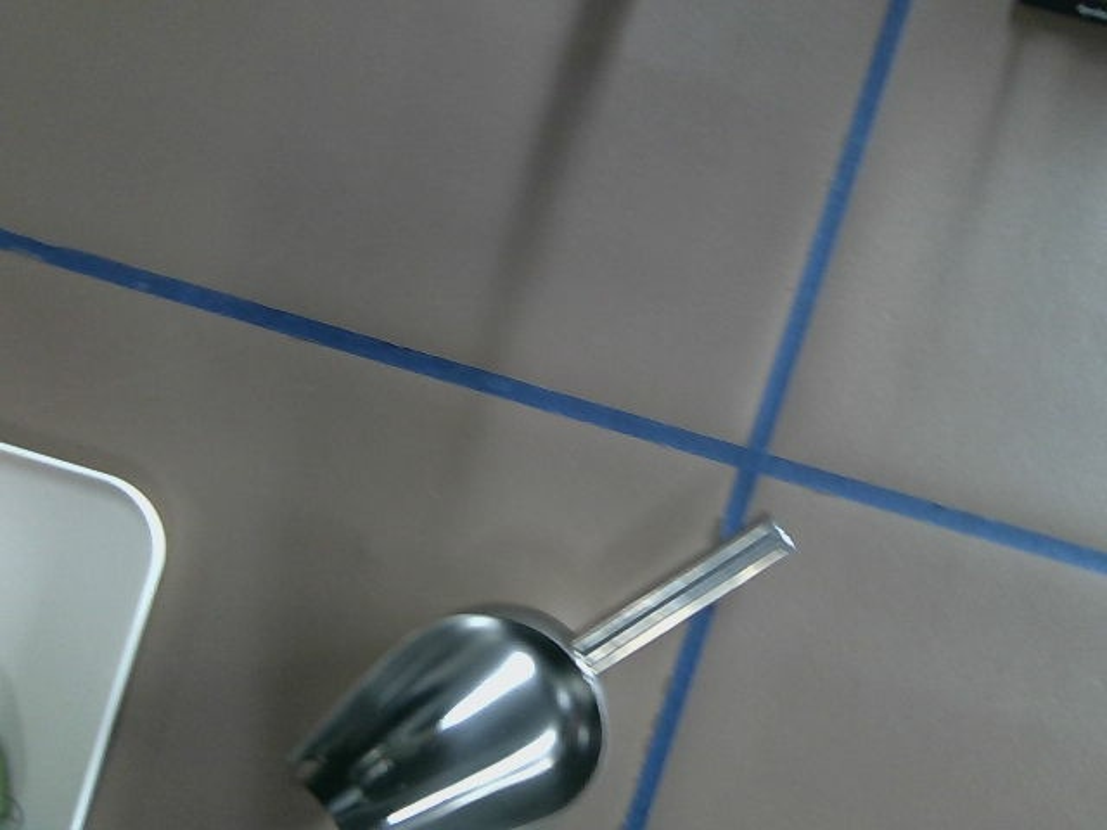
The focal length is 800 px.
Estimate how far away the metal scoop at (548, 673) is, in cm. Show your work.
True span ≈ 7.7 cm
Opposite edges: (529, 610), (583, 787)
Span in pixels = √((583 − 529)² + (787 − 610)²) = 185 px
Depth = focal length × true span ÷ span in pixels = 800 × 7.7 ÷ 185 = 33.3 cm
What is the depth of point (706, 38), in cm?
36.2
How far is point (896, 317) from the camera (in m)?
0.366
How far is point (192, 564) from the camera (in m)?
0.367
